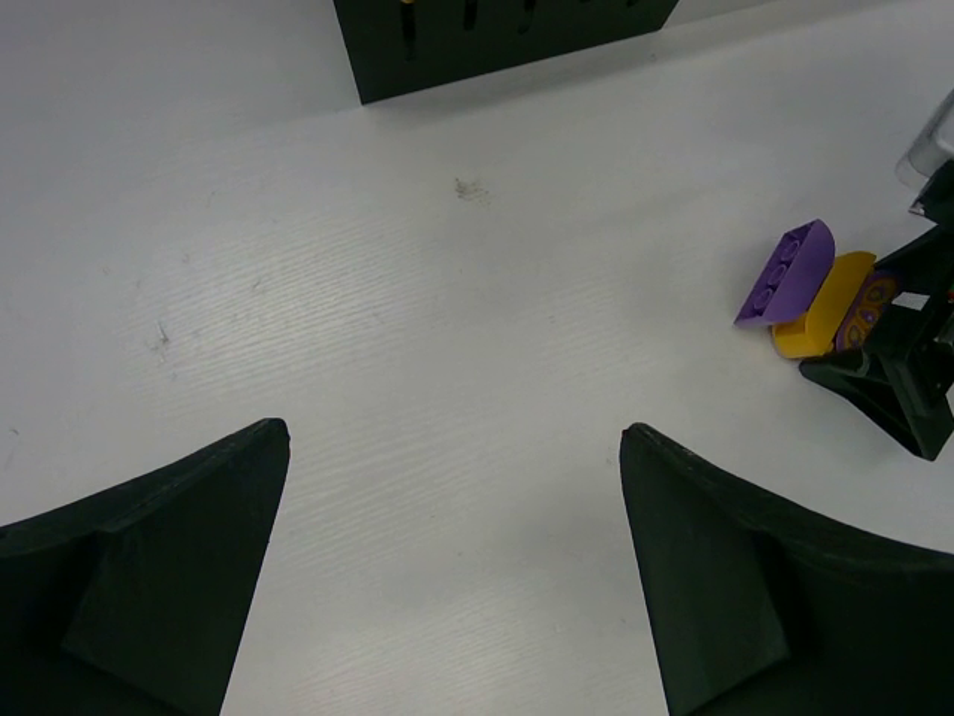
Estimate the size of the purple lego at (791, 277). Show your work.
True size ≈ 6.4 cm
Edges: (765, 324), (823, 223)
Size in pixels = sqrt((823 - 765)^2 + (324 - 223)^2) = 116 px
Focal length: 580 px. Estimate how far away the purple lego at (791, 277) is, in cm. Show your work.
Depth = focal length * true size / size in pixels = 580 * 6.4 / 116 = 32.0 cm
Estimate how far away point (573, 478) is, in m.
0.340
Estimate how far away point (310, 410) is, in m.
0.333
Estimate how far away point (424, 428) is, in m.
0.336
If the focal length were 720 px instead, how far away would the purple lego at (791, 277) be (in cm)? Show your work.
Depth = focal length * true size / size in pixels = 720 * 6.4 / 116 = 39.7 cm
